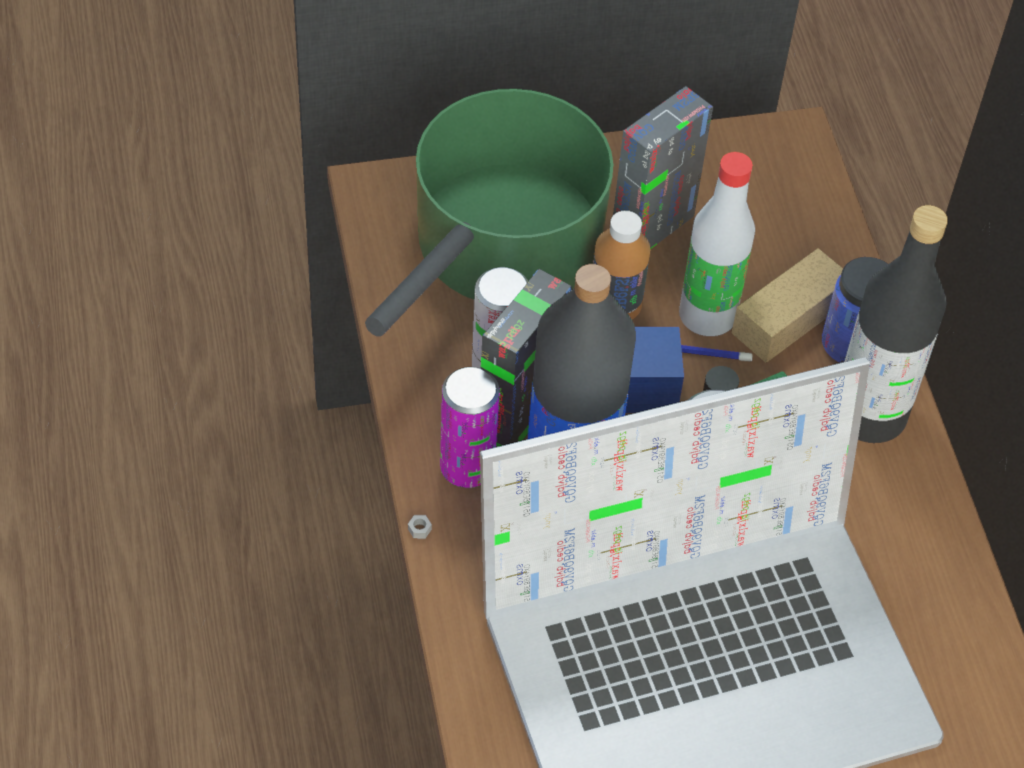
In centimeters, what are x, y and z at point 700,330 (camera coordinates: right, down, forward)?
(19.3, -5.5, 219.7)

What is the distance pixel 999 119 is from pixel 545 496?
83.8cm

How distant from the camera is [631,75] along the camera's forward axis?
2510 millimetres

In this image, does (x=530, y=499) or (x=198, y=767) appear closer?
(x=530, y=499)

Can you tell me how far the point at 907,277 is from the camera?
195.6 centimetres

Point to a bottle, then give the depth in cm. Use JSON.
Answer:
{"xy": [899, 328], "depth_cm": 198.2}

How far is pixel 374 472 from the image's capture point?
287.8 cm

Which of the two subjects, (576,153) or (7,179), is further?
(7,179)

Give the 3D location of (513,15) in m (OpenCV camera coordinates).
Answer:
(0.002, -0.410, 2.391)

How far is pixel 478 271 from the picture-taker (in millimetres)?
2173

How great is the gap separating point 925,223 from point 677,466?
30.8 centimetres

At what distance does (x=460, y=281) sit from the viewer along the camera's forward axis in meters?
2.202

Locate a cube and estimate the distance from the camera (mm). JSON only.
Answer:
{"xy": [655, 369], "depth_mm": 2098}

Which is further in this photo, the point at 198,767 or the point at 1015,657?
the point at 198,767

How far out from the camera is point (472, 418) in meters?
1.981

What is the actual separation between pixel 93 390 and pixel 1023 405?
1251 mm

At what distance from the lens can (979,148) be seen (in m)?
2.487

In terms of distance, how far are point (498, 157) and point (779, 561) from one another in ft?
1.848

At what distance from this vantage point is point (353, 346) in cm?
283.1
